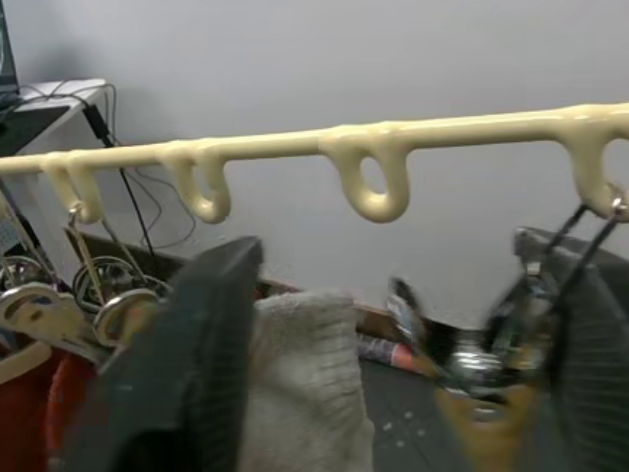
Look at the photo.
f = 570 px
The range from the camera to pixel <244, 259> is 0.095 meters.
The range from the camera to pixel <622, 260> is 0.082 meters.
The range from the camera to pixel <201, 307> is 0.077 meters.
The range from the camera to pixel <616, 282> is 0.077 meters.
The range from the camera to pixel <34, 122> is 0.935 meters.
The range from the camera to pixel <252, 240> is 0.101 meters.
The range from the camera to pixel <54, 122> is 0.920 meters.
